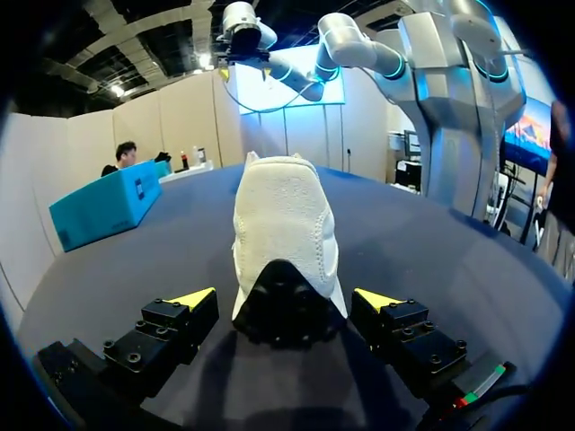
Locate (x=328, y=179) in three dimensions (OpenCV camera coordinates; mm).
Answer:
(127, -122, 550)

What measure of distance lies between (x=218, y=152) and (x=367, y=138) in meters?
2.042

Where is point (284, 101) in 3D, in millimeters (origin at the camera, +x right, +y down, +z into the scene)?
(-13, -1117, 1549)

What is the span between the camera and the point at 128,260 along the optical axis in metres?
0.225

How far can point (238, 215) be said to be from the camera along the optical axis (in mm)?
97

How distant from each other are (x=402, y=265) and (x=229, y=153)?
223.8cm

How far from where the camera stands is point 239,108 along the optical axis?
1.721m

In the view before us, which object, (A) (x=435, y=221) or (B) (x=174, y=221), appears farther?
(B) (x=174, y=221)

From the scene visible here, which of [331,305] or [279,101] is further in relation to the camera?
[279,101]

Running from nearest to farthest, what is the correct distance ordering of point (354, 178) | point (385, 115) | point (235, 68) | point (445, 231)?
point (445, 231)
point (354, 178)
point (235, 68)
point (385, 115)

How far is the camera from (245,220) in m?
0.094

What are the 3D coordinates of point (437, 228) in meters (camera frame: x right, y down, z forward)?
(0.250, 0.014, 0.239)

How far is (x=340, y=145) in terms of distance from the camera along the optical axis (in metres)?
2.373

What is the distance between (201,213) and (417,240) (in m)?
0.402

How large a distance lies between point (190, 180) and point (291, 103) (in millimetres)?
1265

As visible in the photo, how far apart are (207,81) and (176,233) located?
7.516ft

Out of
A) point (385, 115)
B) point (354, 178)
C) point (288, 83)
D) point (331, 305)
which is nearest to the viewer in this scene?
point (331, 305)

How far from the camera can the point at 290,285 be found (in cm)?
8.6

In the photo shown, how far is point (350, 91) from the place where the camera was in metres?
2.078

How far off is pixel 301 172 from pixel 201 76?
2.521 metres

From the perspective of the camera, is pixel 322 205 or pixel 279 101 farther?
pixel 279 101

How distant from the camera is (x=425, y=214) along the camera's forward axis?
0.290 metres

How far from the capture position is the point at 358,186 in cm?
46.5
